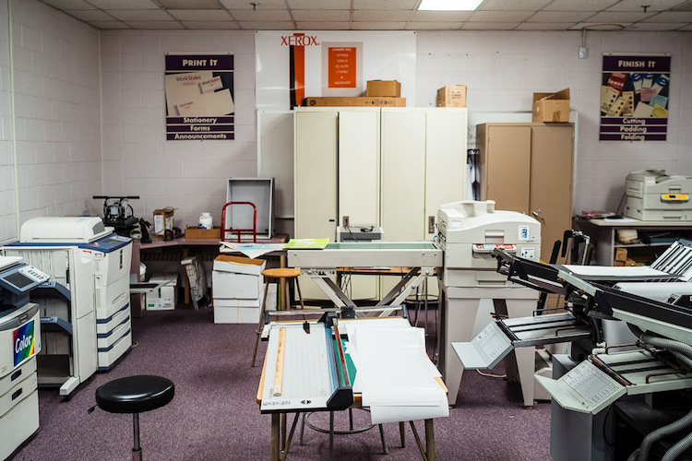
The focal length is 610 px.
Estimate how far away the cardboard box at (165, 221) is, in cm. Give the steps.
Opposite edges: (163, 208), (163, 235)
Real span ≈ 27.6 cm
Span in pixels = 235 − 208 = 27 px
Distance = focal length × real span ÷ span in pixels = 610 × 27.6 ÷ 27 = 623.6 cm
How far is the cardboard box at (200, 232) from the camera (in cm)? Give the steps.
Opposite edges: (184, 232), (221, 233)
Real span ≈ 36.0 cm
Span in pixels = √((221 − 184)² + (233 − 232)²) = 37 px
Distance = focal length × real span ÷ span in pixels = 610 × 36.0 ÷ 37 = 593.5 cm
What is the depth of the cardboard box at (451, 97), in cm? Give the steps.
Opposite edges: (436, 96), (466, 96)
Real span ≈ 29.3 cm
Span in pixels = 466 − 436 = 30 px
Distance = focal length × real span ÷ span in pixels = 610 × 29.3 ÷ 30 = 595.8 cm
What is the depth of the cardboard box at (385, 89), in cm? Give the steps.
Opposite edges: (366, 88), (401, 89)
Real span ≈ 34.2 cm
Span in pixels = √((401 − 366)² + (89 − 88)²) = 35 px
Distance = focal length × real span ÷ span in pixels = 610 × 34.2 ÷ 35 = 596.1 cm
